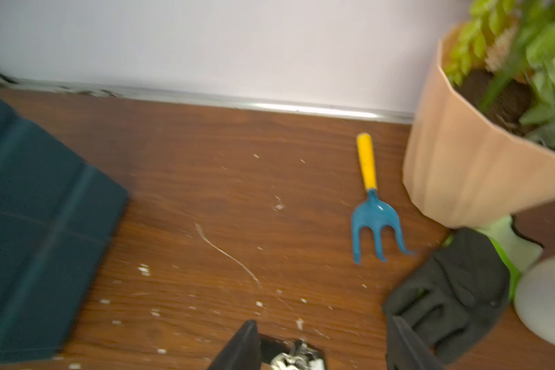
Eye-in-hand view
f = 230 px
**Question:** How far is the garden fork at (372, 198) from my fingertips?
**Answer:** It measures 29.4 cm.

**Question:** Relative to my fingertips, how far to the side is the dark glove at (453, 290)?
**Answer:** Looks like 18.5 cm to the right.

**Question:** which way to nudge the arm for the pot at (471, 168), left or right
**Answer:** Going by the photo, right.

**Question:** Report the distance the dark glove at (453, 290) lies ahead of the fingertips along the gripper's heading.
**Answer:** 15.2 cm.

**Question:** What distance separates the pot at (471, 168) from the camera?
**Answer:** 23.6 cm, roughly.

